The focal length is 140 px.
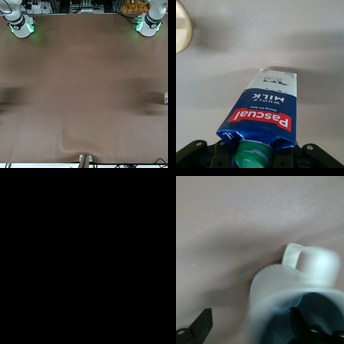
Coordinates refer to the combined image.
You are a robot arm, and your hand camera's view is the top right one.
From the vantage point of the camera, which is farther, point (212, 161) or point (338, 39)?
point (338, 39)

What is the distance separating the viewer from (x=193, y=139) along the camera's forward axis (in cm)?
43.3

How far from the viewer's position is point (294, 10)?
0.273m

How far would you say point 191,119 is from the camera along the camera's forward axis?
408mm

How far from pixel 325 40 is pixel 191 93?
35.8cm

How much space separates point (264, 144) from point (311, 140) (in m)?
0.324

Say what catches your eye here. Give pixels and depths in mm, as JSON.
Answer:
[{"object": "carton", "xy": [267, 108], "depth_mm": 124}]

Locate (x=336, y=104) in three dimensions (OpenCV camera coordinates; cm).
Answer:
(19.1, 5.2, 32.2)

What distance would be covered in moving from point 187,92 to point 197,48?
12.7 centimetres

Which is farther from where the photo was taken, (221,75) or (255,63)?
(221,75)

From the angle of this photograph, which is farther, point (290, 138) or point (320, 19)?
point (320, 19)

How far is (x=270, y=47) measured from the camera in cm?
30.5

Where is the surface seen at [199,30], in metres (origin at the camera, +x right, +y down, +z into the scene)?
(-0.137, -0.121, 0.320)

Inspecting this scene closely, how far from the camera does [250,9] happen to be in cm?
28.7

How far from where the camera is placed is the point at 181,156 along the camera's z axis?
10.1 cm

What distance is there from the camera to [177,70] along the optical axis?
362 mm

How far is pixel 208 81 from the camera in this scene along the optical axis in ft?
1.178

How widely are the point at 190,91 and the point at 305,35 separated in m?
0.323
